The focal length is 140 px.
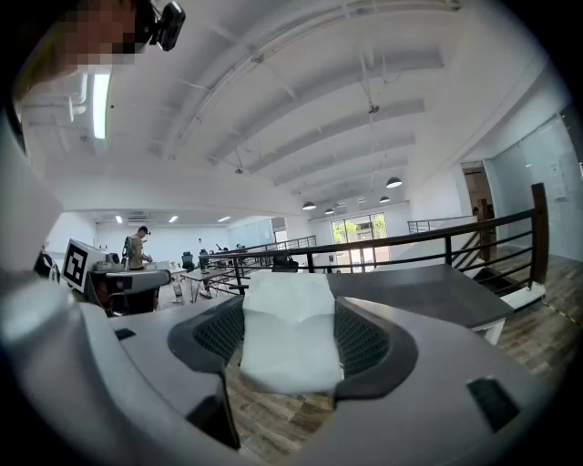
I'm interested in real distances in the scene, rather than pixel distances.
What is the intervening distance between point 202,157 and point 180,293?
116.38 inches

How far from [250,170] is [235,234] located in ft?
9.463

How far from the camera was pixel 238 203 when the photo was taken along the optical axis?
3.514 metres

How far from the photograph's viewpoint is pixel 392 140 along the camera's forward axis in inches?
99.21

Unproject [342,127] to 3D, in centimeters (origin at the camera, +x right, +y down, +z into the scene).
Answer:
(95.6, -199.6, 221.0)

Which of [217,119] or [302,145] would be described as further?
[302,145]

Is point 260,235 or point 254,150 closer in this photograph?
point 254,150

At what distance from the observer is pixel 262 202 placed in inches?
162.08

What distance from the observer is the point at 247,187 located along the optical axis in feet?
12.180

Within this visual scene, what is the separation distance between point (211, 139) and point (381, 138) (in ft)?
11.862

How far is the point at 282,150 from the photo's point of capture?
286.7 centimetres

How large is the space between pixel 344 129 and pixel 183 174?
3.452 meters

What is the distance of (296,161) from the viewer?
3.396 meters

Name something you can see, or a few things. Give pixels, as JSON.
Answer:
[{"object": "table", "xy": [427, 290]}, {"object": "tissue pack", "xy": [284, 350]}]

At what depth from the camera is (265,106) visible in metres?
1.666

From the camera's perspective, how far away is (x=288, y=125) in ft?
7.042

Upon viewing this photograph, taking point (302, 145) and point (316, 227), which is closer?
point (302, 145)

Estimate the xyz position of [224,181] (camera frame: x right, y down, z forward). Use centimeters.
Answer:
(-174.9, -126.4, 318.6)
